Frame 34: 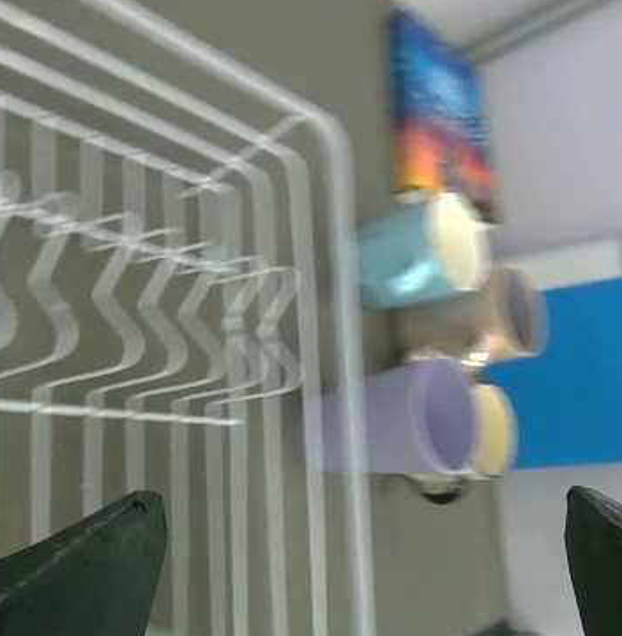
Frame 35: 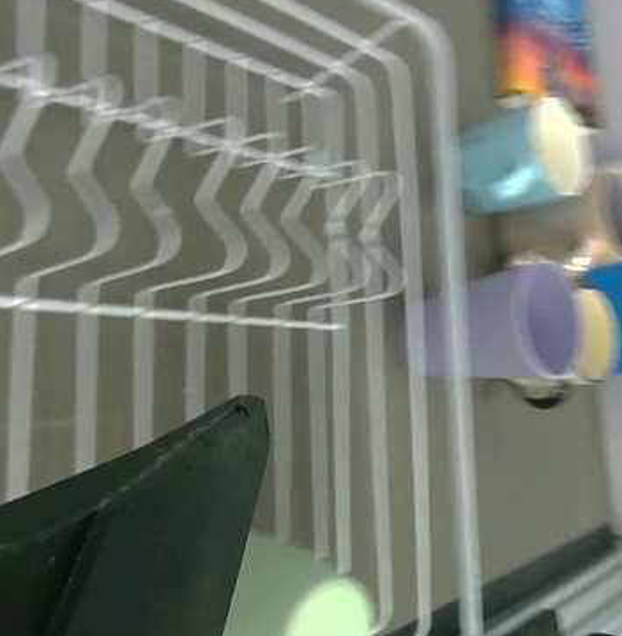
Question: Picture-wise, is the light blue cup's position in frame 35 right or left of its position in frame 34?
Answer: Right.

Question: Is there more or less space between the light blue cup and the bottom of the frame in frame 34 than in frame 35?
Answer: Less.

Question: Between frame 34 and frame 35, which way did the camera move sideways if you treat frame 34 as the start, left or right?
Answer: Left.

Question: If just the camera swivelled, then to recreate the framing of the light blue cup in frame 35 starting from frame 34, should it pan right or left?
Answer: Left.

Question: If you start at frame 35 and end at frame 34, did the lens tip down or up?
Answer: Up.

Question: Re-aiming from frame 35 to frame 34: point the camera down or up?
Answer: Up.

